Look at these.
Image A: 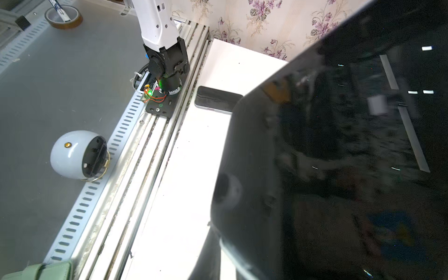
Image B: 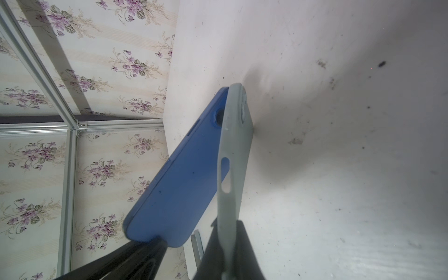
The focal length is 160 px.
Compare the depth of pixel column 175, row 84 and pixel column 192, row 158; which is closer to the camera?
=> pixel column 192, row 158
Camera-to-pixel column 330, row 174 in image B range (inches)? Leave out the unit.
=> 4.9
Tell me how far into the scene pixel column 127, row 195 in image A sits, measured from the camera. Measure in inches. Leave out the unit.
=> 13.8
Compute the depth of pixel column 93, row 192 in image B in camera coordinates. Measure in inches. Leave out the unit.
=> 26.4
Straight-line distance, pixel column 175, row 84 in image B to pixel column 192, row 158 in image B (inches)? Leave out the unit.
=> 18.1
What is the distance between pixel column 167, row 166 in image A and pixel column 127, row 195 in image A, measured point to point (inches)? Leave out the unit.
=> 3.9
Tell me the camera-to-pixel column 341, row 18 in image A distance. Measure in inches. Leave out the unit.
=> 20.8
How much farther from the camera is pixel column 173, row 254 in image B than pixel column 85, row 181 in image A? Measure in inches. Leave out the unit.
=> 13.5
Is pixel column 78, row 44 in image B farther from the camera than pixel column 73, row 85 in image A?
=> Yes.
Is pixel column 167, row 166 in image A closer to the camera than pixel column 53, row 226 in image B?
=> Yes.
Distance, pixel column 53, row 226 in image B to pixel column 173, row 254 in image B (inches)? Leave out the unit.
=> 17.9
